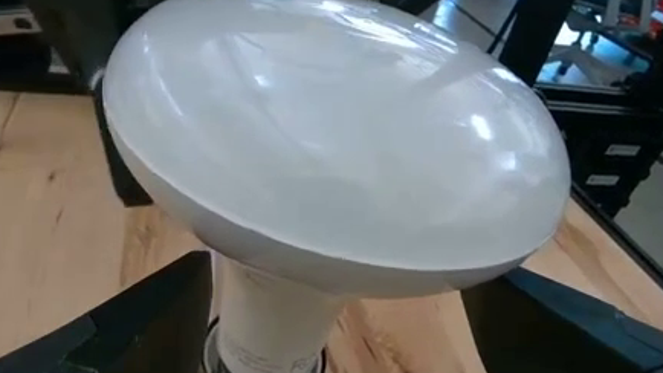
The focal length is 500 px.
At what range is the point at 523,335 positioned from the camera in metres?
0.09

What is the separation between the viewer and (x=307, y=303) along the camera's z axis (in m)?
0.10

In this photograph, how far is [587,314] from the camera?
7.6 cm

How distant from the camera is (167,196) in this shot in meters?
0.07

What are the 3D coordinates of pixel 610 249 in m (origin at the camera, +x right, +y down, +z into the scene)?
(0.209, 0.048, 0.385)

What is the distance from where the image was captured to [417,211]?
0.220 feet

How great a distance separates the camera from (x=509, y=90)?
0.09 m

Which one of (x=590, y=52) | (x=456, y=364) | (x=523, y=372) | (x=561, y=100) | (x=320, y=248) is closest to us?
(x=320, y=248)

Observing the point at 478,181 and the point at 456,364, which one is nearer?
the point at 478,181

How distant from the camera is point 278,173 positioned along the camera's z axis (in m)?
0.07

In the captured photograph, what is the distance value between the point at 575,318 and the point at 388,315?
21.5 centimetres

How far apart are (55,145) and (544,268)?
0.35 metres

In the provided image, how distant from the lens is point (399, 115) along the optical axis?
7.5 cm

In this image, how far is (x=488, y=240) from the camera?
0.228 feet

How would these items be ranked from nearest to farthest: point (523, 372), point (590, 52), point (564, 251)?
point (523, 372) < point (564, 251) < point (590, 52)

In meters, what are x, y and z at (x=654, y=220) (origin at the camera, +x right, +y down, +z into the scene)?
(1.213, 0.130, 1.933)

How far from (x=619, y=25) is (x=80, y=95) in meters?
3.10

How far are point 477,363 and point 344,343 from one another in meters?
0.07

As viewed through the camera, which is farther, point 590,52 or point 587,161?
point 590,52

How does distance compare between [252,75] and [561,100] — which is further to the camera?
[561,100]

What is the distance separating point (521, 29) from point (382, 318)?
332mm

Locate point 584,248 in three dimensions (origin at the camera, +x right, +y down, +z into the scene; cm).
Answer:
(18.8, 4.6, 38.0)

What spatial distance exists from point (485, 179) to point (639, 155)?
631mm
